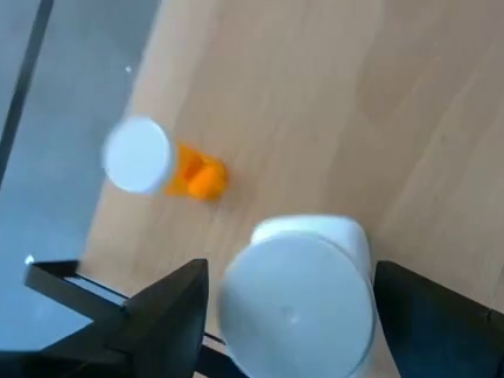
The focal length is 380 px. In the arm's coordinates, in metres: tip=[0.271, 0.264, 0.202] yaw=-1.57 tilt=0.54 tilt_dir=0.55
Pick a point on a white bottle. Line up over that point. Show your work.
White bottle: at (298, 308)
Where the gripper would land: (300, 279)
Gap right in the picture ≈ 0.004 m
Gap up in the picture ≈ -0.005 m
Picture right, in the arm's axes = (cos(yaw), sin(yaw)) = (cos(-1.57), sin(-1.57)) = (0.001, -1.000)
Picture up, in the arm's axes = (-sin(yaw), cos(yaw)) = (1.000, 0.001)
Move = gap right · picture right + gap up · picture up = 0.004 · (0.001, -1.000) + (-0.005) · (1.000, 0.001) = (-0.005, -0.004) m
New position = tip + move = (0.271, 0.264) + (-0.005, -0.004) = (0.266, 0.260) m
Distance to move = √((-0.005)² + (-0.004)²) = 0.006 m
Lined up already (within 0.02 m)? 0.006 < 0.02, so yes
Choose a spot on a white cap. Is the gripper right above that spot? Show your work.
White cap: at (155, 161)
Where the gripper would land: (300, 279)
Gap right in the picture ≈ -0.051 m
Gap up in the picture ≈ 0.039 m
Picture right, in the arm's axes = (cos(yaw), sin(yaw)) = (cos(-1.57), sin(-1.57)) = (0.001, -1.000)
Picture up, in the arm's axes = (-sin(yaw), cos(yaw)) = (1.000, 0.001)
Move = gap right · picture right + gap up · picture up = -0.051 · (0.001, -1.000) + 0.039 · (1.000, 0.001) = (0.039, 0.051) m
New position = tip + move = (0.271, 0.264) + (0.039, 0.051) = (0.310, 0.315) m
Distance to move = √(0.039² + 0.051²) = 0.064 m
Lined up (within 0.02 m)? 0.064 ≥ 0.02, so no
